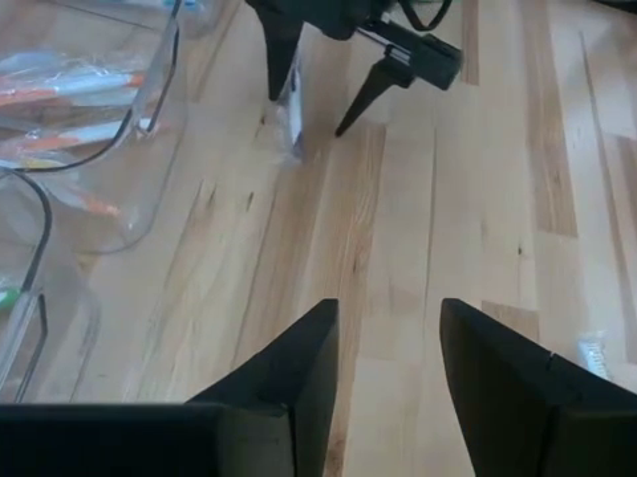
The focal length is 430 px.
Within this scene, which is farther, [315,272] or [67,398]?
[315,272]

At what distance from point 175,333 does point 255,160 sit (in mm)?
141

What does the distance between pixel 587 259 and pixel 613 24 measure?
1.170 feet

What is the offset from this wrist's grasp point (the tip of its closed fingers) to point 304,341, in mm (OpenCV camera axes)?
(-22, -1, -29)

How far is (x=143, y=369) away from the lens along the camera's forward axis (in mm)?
261

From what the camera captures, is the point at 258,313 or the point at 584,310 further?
the point at 584,310

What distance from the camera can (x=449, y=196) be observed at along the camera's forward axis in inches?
13.69

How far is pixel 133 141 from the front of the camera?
32.7cm

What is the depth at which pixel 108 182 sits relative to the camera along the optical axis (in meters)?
0.310

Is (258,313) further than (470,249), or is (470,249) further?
(470,249)

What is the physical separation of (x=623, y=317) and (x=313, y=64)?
34.0 cm

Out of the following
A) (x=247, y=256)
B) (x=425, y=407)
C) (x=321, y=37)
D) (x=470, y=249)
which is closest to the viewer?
(x=425, y=407)

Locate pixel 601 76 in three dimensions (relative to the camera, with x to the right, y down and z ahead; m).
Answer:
(0.316, -0.182, 0.451)

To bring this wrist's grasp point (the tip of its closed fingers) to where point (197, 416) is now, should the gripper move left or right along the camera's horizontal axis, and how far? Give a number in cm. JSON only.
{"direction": "left", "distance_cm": 3.0}

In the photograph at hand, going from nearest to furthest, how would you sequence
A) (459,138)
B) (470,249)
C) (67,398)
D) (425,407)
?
(67,398) → (425,407) → (470,249) → (459,138)

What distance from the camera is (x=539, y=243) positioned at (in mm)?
339

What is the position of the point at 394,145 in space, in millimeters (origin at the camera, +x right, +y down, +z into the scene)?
(66, -80, 365)

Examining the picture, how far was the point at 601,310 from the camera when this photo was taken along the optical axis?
12.52 inches

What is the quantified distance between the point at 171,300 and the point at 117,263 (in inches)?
1.70

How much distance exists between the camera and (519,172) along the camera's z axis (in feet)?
1.215

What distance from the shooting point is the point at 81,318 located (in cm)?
26.8

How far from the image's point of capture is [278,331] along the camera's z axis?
281 mm

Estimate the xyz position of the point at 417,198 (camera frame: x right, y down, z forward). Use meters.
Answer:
(0.080, -0.033, 0.343)

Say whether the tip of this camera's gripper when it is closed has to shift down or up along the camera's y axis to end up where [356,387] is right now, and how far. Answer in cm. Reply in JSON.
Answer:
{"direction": "down", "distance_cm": 7.5}

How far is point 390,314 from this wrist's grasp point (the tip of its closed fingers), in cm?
19.3

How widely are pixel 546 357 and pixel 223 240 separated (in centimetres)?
25.7

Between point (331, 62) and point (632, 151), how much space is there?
313 mm
